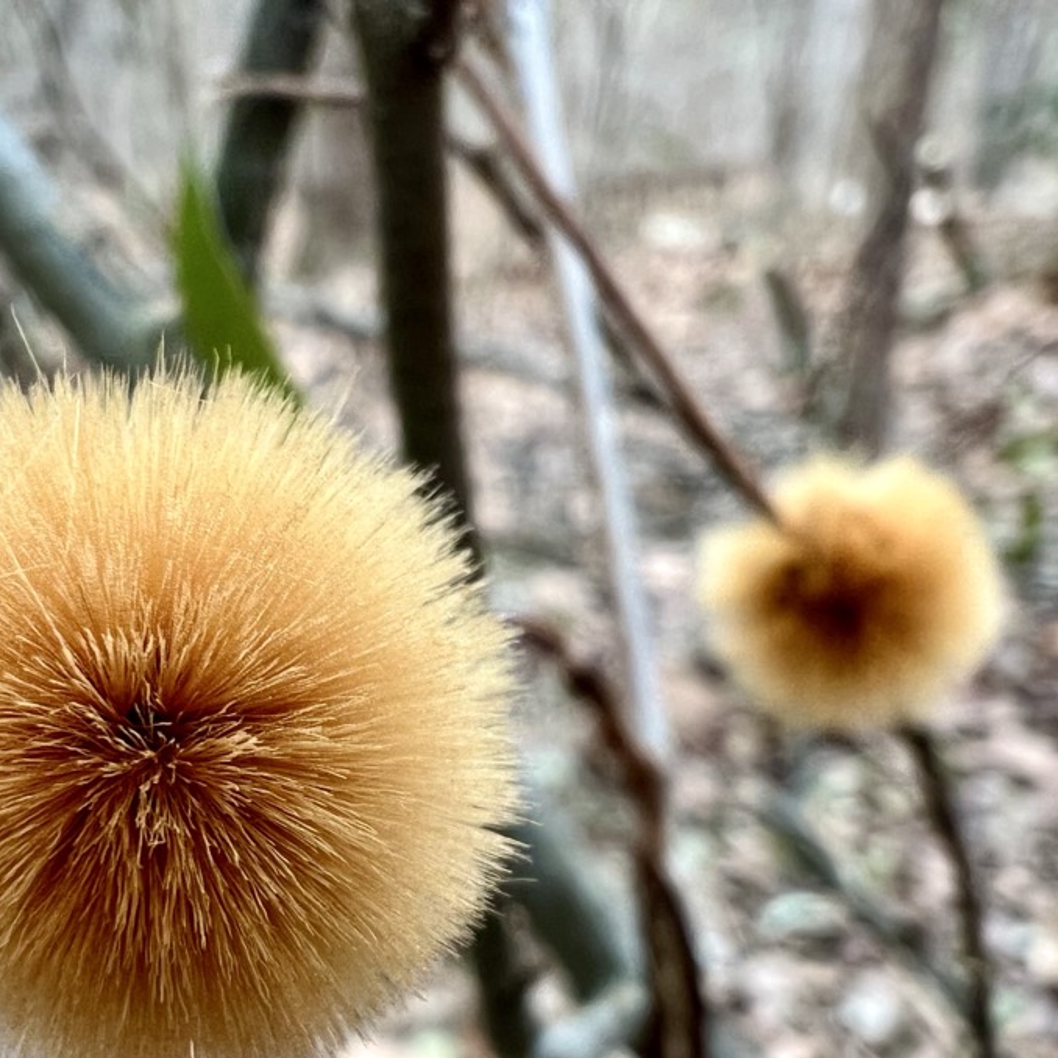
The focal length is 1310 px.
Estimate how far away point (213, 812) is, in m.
0.093
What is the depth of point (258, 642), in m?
0.088
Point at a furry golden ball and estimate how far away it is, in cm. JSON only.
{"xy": [155, 727], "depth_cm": 9.3}
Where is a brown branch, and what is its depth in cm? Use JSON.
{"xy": [969, 957], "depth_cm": 18.3}
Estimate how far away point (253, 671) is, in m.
0.089
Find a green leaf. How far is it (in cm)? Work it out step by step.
Position in the image: (219, 294)
Edge pixels: (183, 164), (292, 400)
Size in the image = sqrt((292 - 183)**2 + (400 - 164)**2) = 260 px
Physical size ~ 2.2 cm
Distance = focal length * physical size / size in the image = 1310 * 2.2 / 260 = 11.1 cm
